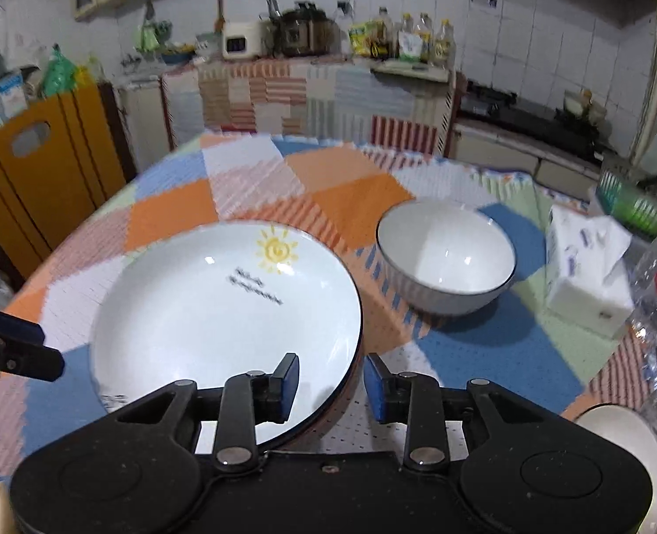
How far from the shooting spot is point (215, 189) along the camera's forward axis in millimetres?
442

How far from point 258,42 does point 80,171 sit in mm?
1146

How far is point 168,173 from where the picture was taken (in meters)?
0.495

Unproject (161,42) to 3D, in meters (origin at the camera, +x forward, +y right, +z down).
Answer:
(1.508, -1.029, -1.425)

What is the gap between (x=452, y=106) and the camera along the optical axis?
1.022 metres

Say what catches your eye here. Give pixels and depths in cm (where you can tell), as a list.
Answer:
- yellow chair (34,168)
- tissue box (588,273): 24.0 cm

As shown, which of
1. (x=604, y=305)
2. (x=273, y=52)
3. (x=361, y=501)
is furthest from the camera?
(x=273, y=52)

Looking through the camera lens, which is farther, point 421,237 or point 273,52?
point 273,52

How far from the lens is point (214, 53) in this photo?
4.565ft

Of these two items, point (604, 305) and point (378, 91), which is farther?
point (378, 91)

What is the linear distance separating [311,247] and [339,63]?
1.169m

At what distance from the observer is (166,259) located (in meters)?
0.270

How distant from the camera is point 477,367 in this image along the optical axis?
23.6 centimetres

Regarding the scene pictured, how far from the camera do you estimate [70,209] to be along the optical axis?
0.523m

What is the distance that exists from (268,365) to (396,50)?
1499mm

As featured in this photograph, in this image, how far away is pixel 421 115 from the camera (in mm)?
1089

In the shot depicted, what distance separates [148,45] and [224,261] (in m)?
2.095

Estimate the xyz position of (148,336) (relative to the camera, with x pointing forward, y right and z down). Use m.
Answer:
(0.237, -0.147, 0.054)
